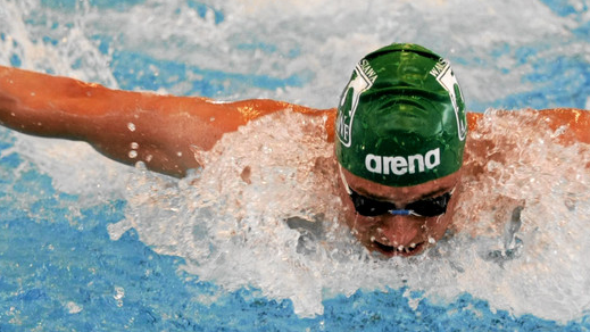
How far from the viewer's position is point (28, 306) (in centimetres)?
589

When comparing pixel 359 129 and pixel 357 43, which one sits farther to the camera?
pixel 357 43

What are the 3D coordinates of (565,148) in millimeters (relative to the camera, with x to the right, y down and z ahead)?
(700, -46, 5736)

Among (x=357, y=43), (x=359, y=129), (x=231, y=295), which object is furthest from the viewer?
(x=357, y=43)

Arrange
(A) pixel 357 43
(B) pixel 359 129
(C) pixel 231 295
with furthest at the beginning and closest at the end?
1. (A) pixel 357 43
2. (C) pixel 231 295
3. (B) pixel 359 129

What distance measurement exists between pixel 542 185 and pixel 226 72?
2222mm

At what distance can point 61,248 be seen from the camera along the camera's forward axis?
6311 mm

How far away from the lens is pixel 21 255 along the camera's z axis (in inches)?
246

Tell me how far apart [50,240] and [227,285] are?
628mm

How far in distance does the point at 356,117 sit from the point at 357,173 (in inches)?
5.4

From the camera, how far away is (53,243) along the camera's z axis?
6.35 meters

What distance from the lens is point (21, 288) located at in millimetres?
6007

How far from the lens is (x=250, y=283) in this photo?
6014mm

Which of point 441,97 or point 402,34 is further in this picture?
point 402,34

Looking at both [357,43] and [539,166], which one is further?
[357,43]

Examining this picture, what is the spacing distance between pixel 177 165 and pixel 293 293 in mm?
460

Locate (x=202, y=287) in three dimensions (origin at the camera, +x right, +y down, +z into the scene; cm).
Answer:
(-25, 33, 605)

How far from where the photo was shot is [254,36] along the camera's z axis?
8146 millimetres

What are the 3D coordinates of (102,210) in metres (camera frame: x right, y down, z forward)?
(-0.56, 0.13, 6.59)

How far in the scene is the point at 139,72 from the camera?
7.80m

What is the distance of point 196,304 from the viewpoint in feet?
19.5

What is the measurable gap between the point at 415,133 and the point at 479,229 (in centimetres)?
94

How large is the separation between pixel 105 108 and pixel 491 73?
2.32 m
